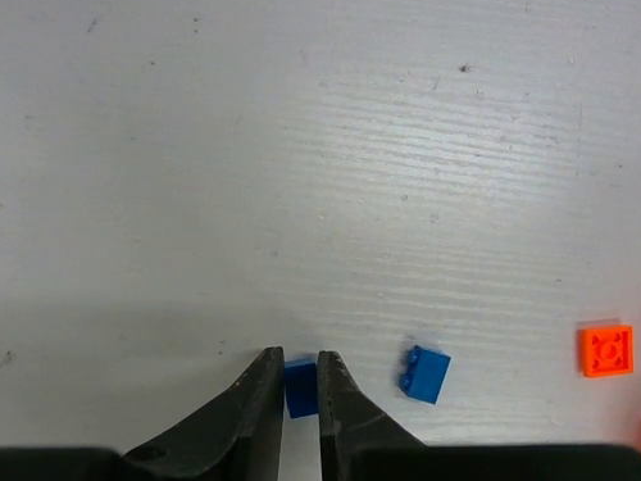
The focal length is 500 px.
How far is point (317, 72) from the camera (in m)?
0.149
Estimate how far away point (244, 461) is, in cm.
7.5
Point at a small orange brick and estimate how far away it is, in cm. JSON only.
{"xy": [605, 349], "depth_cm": 16.5}
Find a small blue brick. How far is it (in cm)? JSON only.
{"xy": [421, 382], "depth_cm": 15.5}
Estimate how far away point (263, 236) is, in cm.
15.2
